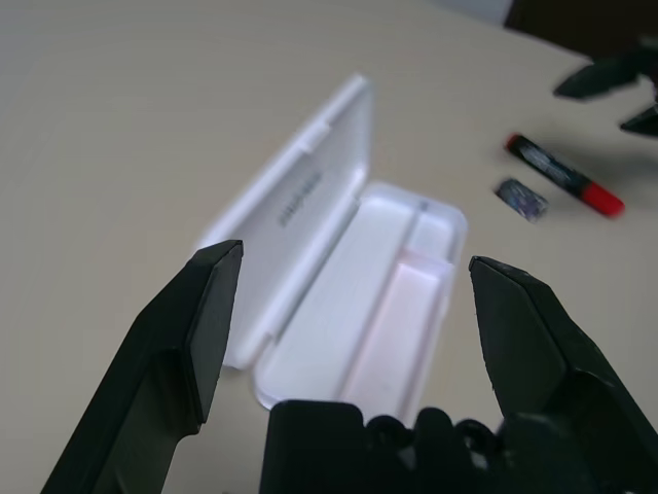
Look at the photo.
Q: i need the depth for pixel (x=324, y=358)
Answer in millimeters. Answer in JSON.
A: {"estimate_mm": 232}
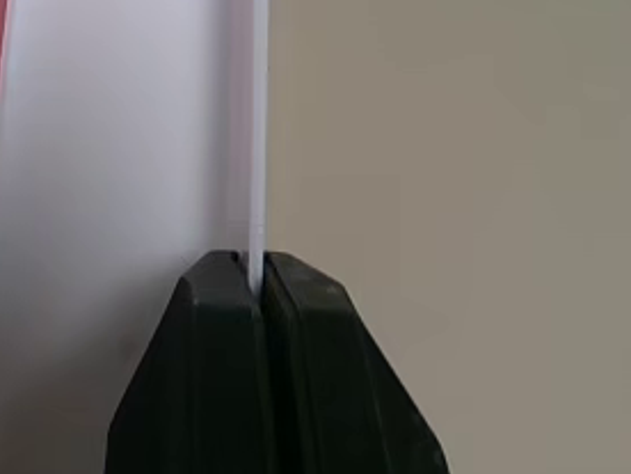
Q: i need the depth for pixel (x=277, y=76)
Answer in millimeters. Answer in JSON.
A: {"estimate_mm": 135}
